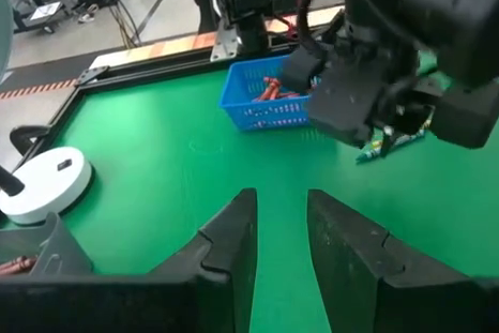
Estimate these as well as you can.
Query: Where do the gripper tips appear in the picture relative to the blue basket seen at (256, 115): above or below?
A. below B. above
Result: A
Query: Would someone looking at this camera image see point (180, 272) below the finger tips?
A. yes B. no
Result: A
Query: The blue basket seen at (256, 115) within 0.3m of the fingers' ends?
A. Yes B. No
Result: B
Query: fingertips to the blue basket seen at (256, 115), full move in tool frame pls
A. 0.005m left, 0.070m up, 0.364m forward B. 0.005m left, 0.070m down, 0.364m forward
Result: B
